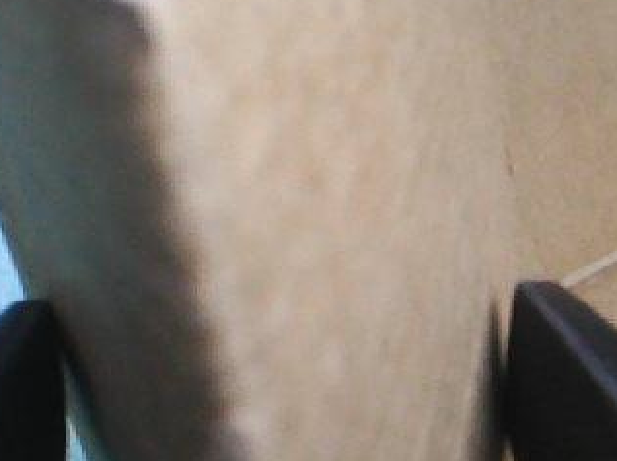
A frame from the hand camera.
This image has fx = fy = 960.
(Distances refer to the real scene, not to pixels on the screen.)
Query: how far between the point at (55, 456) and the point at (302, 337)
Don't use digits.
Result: Two inches.
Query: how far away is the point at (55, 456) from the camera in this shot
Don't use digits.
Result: Five inches.
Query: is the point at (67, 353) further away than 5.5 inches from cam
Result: Nope.
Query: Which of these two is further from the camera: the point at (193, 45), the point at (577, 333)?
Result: The point at (577, 333).
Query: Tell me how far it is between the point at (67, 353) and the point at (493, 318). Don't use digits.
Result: Two inches.
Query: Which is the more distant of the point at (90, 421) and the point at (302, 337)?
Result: The point at (90, 421).
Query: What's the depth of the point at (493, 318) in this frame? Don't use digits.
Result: Five inches.
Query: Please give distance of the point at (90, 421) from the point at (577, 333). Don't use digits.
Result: Two inches.
